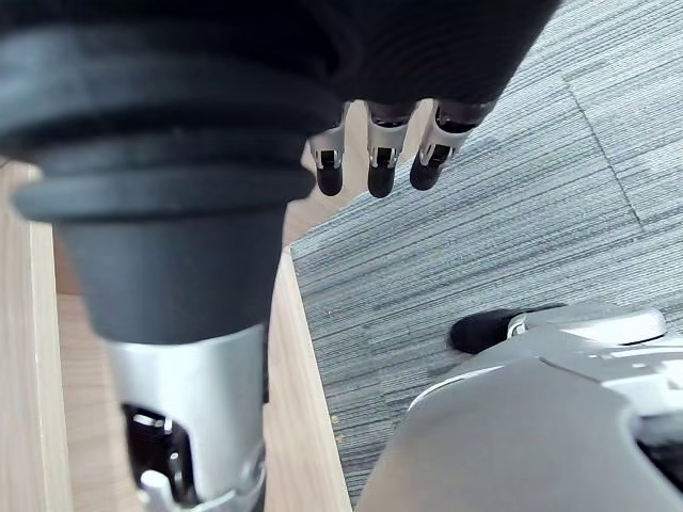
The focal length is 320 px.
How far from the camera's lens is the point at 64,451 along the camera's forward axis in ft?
0.741

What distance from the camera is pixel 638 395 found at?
0.099 m

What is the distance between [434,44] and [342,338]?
1.971ft

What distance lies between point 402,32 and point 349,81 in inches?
0.52

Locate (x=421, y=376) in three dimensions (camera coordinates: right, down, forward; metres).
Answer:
(0.157, 0.191, 0.565)

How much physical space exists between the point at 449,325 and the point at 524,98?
43.1 cm

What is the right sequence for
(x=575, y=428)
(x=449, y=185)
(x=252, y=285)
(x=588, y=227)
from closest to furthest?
(x=252, y=285)
(x=575, y=428)
(x=588, y=227)
(x=449, y=185)

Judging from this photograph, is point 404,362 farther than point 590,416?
Yes

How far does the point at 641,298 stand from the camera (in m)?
0.462

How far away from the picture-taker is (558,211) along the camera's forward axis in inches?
20.49

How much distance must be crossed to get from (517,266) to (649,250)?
180mm

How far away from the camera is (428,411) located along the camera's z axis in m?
0.138

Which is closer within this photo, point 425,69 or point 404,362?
point 425,69

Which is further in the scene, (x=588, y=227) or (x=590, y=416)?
(x=588, y=227)

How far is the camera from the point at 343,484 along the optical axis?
571 mm

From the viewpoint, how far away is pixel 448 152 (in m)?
0.137

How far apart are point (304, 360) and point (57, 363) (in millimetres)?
425

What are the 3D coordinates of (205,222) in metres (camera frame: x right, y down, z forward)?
(-0.020, -0.007, 0.051)

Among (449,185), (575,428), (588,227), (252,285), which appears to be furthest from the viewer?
(449,185)

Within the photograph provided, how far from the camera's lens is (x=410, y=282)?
60.0cm

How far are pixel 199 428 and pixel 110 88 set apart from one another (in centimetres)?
5.5

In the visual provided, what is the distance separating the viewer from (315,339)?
65.5 cm

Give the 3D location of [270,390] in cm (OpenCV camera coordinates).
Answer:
(-11.7, 23.0, 59.5)
